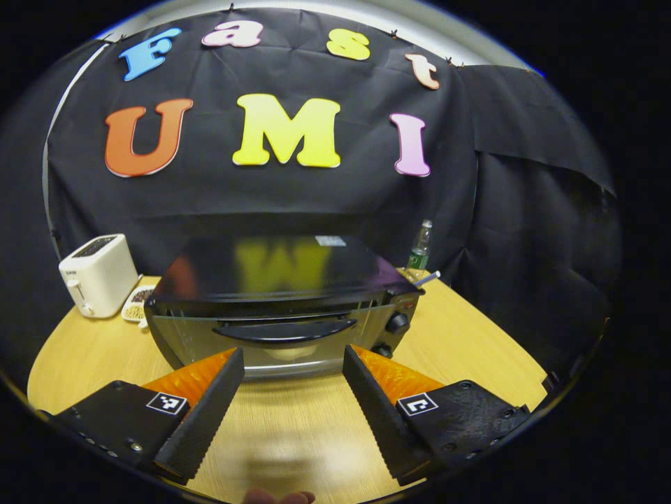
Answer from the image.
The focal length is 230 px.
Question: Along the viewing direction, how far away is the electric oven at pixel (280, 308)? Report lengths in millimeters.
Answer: approx. 202mm

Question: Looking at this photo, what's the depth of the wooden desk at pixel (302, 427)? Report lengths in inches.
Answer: approx. 7.8in

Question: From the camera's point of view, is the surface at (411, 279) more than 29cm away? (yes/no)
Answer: yes

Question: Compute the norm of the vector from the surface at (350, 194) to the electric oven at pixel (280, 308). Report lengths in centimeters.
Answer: approx. 55.7cm

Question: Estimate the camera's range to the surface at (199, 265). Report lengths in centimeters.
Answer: approx. 24.0cm

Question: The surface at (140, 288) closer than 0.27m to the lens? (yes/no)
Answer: no

